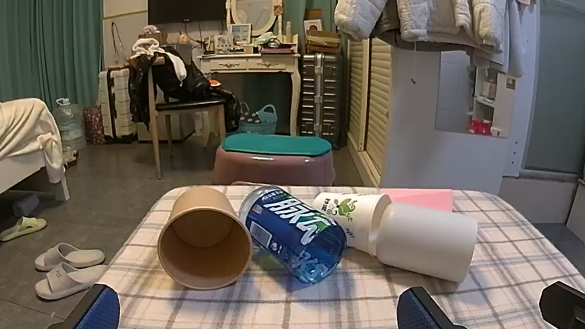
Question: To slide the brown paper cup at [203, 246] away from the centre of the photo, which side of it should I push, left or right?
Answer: Right.

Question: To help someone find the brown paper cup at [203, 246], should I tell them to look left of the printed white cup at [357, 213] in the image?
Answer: Yes.

